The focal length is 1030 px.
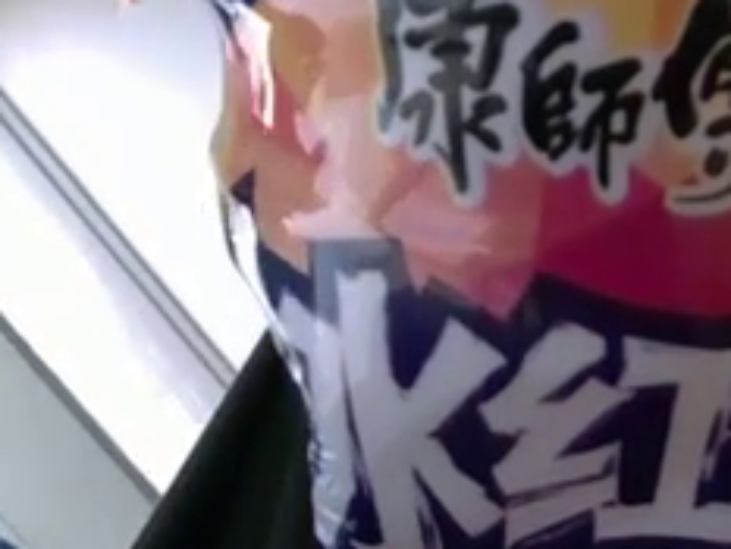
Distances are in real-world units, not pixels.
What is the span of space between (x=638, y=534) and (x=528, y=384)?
0.051ft

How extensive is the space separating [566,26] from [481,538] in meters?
0.04

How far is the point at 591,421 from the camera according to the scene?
0.221 feet

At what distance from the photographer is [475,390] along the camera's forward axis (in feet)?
0.22

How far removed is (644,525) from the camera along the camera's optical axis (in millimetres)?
71

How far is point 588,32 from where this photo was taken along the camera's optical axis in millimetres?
58

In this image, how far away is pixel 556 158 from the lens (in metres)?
0.06

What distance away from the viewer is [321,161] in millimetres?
67

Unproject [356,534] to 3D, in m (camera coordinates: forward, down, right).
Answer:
(0.077, 0.020, 0.000)

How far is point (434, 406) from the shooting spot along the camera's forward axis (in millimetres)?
69

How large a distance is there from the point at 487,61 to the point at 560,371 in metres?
0.02

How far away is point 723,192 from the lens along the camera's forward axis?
6.1cm

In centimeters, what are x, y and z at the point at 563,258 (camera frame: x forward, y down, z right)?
(6.3, -0.1, 1.2)

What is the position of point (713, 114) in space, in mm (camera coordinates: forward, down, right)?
(59, -9, 21)

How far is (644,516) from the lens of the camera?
0.07 meters
